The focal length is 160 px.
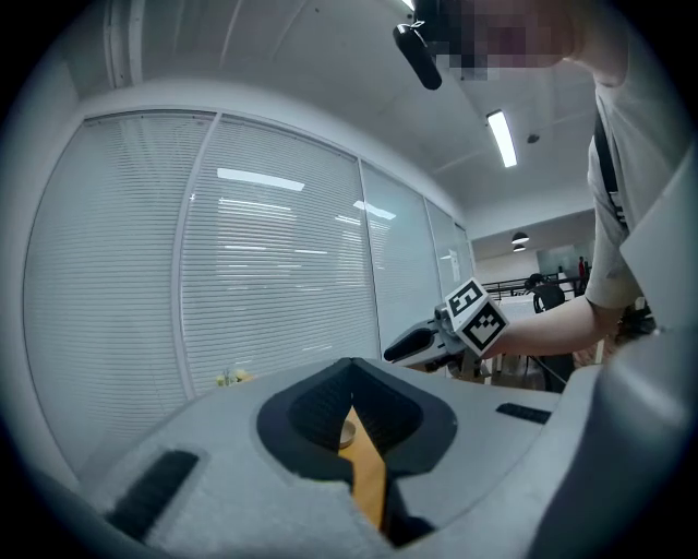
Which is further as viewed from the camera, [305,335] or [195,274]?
[305,335]

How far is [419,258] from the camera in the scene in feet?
5.253

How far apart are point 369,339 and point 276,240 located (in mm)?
838

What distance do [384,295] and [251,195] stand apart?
1059 millimetres

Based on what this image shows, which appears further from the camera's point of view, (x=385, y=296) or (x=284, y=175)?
(x=385, y=296)

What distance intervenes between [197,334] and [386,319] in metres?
1.125

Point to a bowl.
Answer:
(344,437)

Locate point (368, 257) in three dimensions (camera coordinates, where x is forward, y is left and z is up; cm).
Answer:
(116.2, -14.3, 15.8)

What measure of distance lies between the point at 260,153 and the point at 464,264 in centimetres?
321.9

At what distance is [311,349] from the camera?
0.829m

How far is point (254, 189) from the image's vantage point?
745 mm

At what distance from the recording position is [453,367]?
0.211 m

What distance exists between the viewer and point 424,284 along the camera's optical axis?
1.597m

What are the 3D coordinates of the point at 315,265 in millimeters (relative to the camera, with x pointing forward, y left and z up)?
(913, 181, 75)

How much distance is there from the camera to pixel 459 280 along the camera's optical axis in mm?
2317

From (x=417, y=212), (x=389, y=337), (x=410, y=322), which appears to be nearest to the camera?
(x=389, y=337)

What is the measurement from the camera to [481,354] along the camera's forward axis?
0.173m

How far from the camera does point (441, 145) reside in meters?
2.086
